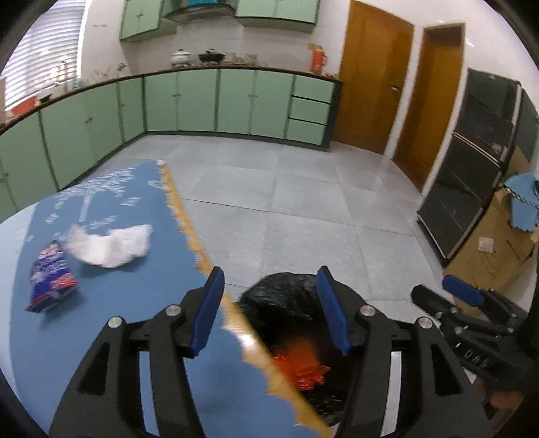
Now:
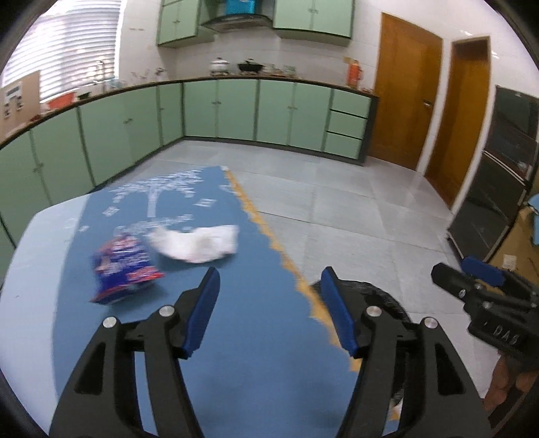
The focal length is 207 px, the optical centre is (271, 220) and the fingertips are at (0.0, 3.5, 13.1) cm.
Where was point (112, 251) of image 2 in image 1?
[38, 261]
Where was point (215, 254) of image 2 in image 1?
[124, 257]
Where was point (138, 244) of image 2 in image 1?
[58, 252]
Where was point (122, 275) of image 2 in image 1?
[46, 284]
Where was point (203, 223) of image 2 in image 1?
[123, 224]
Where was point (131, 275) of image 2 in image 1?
[53, 283]
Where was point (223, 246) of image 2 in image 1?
[133, 248]
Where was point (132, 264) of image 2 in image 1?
[53, 272]
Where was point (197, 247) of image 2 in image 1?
[110, 250]
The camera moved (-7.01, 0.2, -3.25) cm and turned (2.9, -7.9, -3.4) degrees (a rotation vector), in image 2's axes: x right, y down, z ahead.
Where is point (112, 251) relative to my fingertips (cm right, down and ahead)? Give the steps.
In image 1: (38, 261)
Lens distortion: too large to triangulate
Depth ≈ 17.5 cm
Right of the camera ≈ -17.3 cm
Down from the camera ≈ 3.4 cm
From the fingertips = (right, down, depth) - fingertips = (-17.3, 3.4, 17.5) - (0.0, 3.5, 13.1) = (-17.3, -0.1, 4.4) cm
Is that point where the fingertips would close? no
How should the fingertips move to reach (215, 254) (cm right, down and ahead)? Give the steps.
In image 1: (124, 257)
Lens distortion: too large to triangulate
Depth ≈ 23.4 cm
Right of the camera ≈ -6.5 cm
Down from the camera ≈ 3.9 cm
From the fingertips = (right, down, depth) - fingertips = (-6.5, 3.9, 23.4) - (0.0, 3.5, 13.1) = (-6.5, 0.4, 10.3) cm
Is that point where the fingertips would close? no
